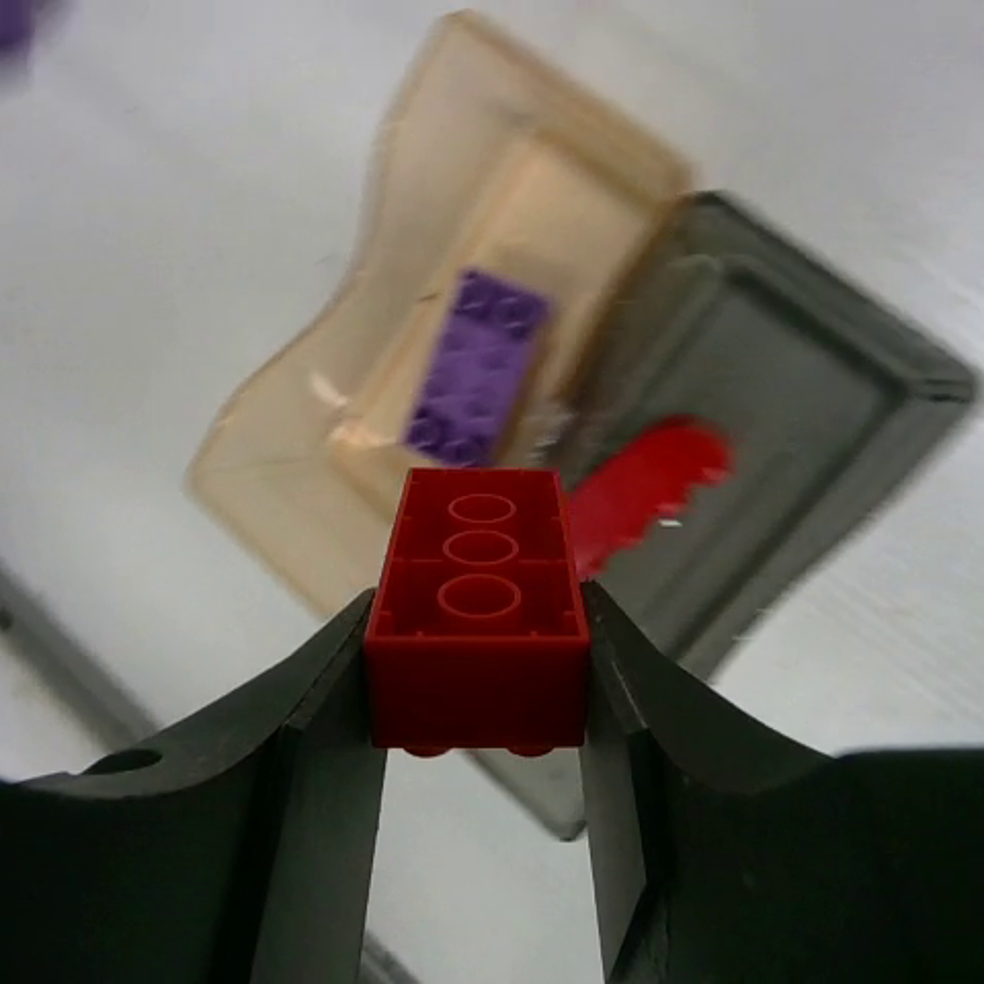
Query: Should a centred tool travel towards or away from the right side of the frame to grab the grey tray seen at [736, 333]?
Result: Towards.
Query: Trimming the image upward from its lower edge, which of the purple lego seen at [484, 347] or the red arched lego seen at [476, 636] is the last to be trimmed off?
Result: The purple lego.
